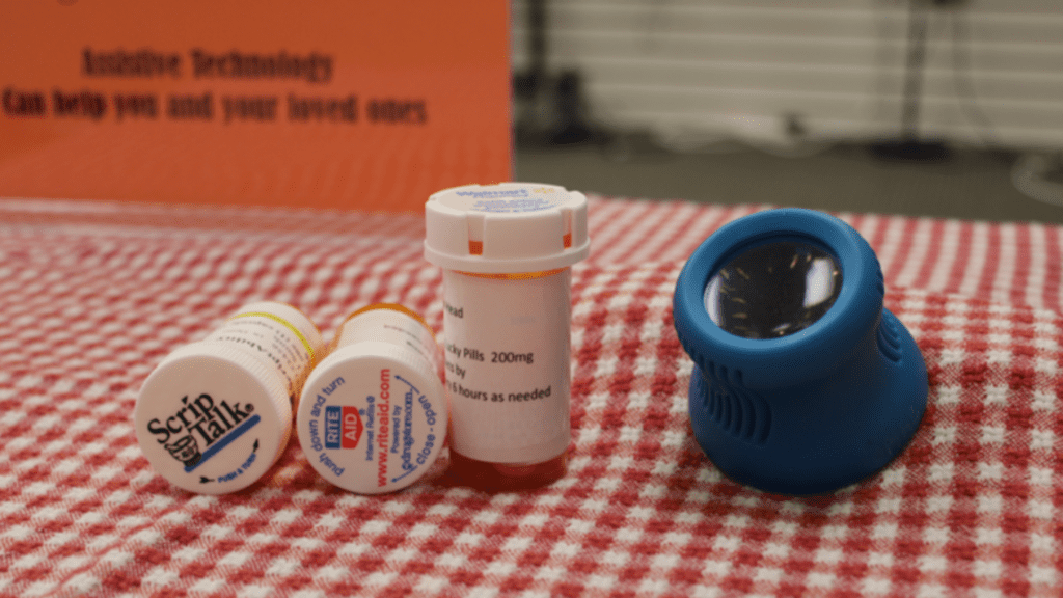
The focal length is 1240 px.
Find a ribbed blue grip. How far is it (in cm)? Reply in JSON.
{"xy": [811, 359], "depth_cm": 27.8}
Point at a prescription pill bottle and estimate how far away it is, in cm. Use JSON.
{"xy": [507, 326], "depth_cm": 30.0}
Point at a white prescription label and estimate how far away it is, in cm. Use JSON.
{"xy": [507, 367], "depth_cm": 30.3}
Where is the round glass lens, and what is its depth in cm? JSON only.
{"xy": [772, 290], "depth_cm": 29.7}
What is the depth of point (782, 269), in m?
0.301
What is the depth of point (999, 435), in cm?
30.9
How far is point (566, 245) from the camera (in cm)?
29.8
